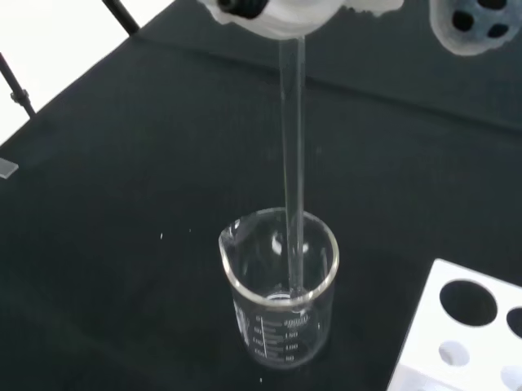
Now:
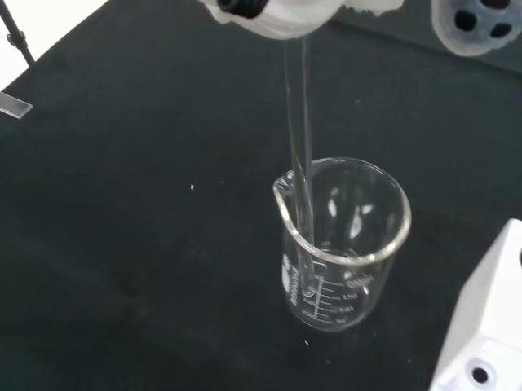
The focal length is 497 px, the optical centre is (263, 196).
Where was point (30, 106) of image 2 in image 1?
[16, 166]
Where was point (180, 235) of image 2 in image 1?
[147, 281]
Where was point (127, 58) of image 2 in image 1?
[107, 117]
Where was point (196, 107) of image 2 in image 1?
[168, 161]
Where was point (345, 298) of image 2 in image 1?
[286, 337]
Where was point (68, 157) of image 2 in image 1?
[47, 212]
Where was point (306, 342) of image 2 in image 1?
[260, 379]
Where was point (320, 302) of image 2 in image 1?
[266, 342]
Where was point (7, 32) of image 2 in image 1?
[11, 91]
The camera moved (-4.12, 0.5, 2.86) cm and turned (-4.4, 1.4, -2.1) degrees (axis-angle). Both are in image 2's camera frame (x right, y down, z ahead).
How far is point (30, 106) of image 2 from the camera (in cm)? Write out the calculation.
In image 1: (16, 166)
Lens distortion: small
Corrected for the turn = (16, 166) rotated by (4.4, -1.4, 2.1) degrees = (1, 117)
Parallax in x = 1 - 30 = -29 px
Pixels from centre = 1 - 263 = -262 px
Depth = (focal length * move right - pixels from centre * move ahead) / parallax = (497 * (-4.12) - (-262) * 2.86) / (-29) = (-2047.64 - (-749.32)) / (-29) = -1298.32 / (-29) = 44.8 cm
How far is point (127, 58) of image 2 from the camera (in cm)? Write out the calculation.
In image 1: (107, 117)
Lens distortion: small
Corrected for the turn = (107, 117) rotated by (4.4, -1.4, 2.1) degrees = (95, 70)
Parallax in x = 95 - 127 = -32 px
Pixels from centre = 95 - 263 = -168 px
Depth = (focal length * move right - pixels from centre * move ahead) / parallax = (497 * (-4.12) - (-168) * 2.86) / (-32) = (-2047.64 - (-480.48)) / (-32) = -1567.16 / (-32) = 49.0 cm
